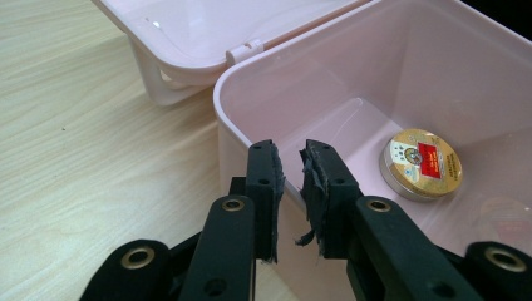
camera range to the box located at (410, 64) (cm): 25.6
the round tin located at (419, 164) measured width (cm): 6.7
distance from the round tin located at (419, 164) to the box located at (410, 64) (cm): 9.5
